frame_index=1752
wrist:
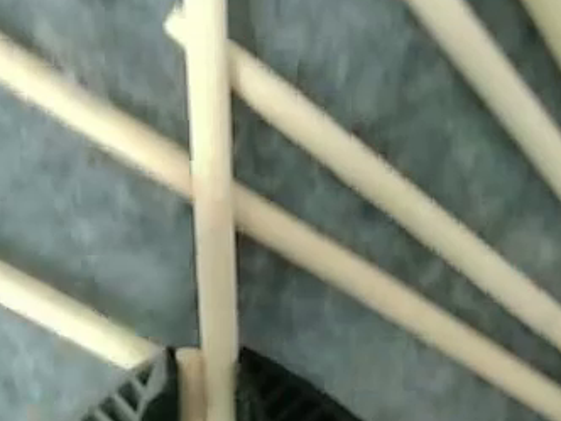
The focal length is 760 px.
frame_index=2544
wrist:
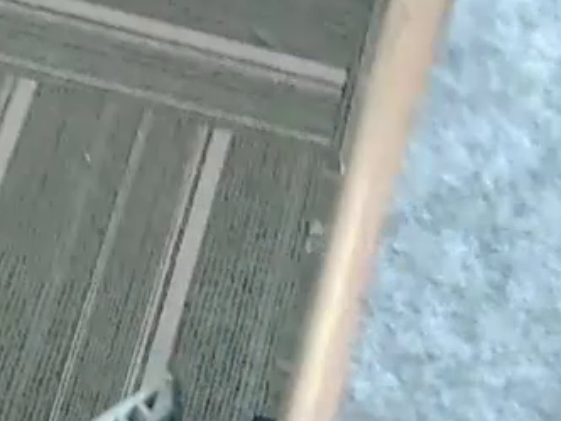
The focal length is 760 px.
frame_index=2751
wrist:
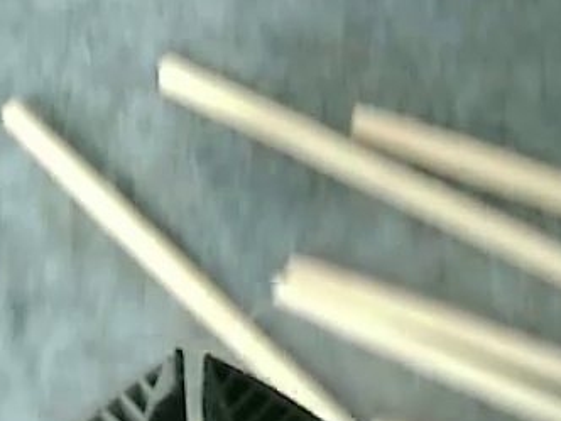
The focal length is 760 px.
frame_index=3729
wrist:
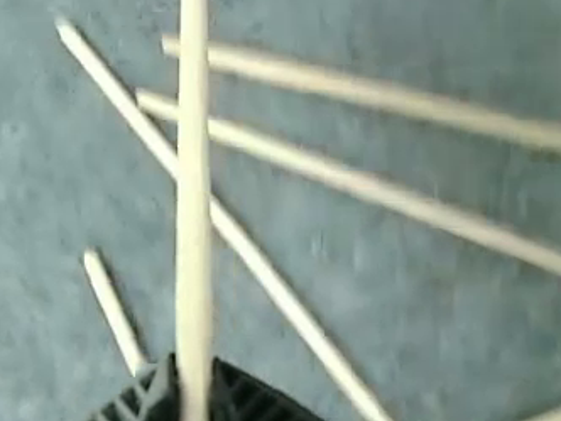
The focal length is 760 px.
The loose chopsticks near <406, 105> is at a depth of 11.0 inches.
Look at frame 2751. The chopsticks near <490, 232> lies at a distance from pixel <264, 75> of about 2.2 inches.
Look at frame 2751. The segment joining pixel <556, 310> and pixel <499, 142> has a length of 1.5 inches.
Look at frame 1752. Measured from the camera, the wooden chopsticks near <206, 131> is 4.5 inches away.
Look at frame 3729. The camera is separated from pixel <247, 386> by 4.4 inches.
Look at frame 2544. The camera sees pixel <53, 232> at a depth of 35.4 inches.
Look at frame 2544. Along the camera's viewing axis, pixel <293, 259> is 36.3 inches out.
